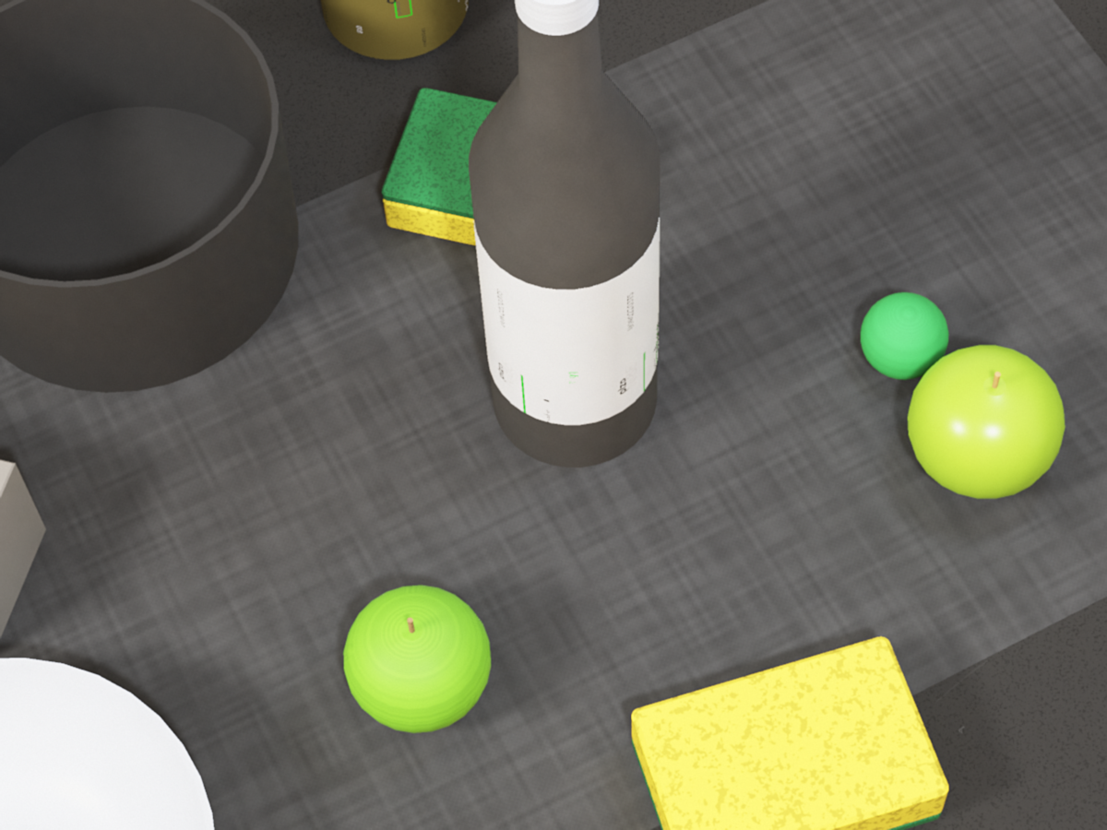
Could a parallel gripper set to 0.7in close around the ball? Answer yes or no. No
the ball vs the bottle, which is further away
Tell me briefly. The ball, it's more distant.
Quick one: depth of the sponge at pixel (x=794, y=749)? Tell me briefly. 39.7in.
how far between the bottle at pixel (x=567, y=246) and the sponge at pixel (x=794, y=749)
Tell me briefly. They're about 9.1in apart.
